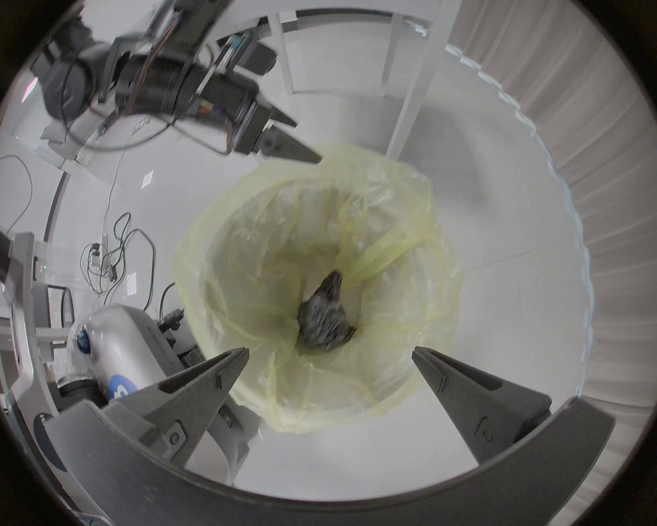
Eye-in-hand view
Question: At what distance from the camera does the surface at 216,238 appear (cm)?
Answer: Looks like 15.6cm.

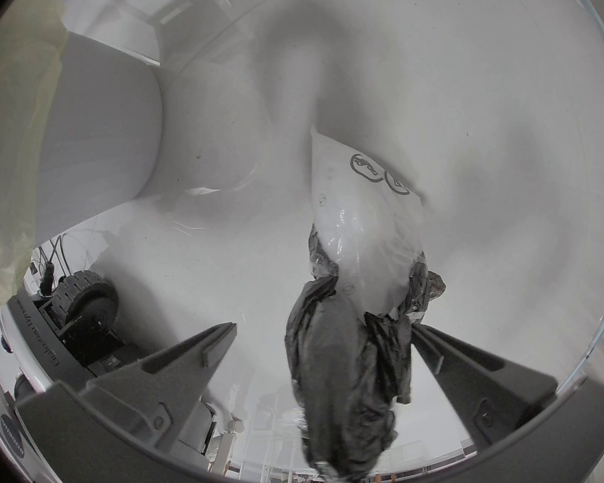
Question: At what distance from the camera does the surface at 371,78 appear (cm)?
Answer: Looks like 12.2cm.

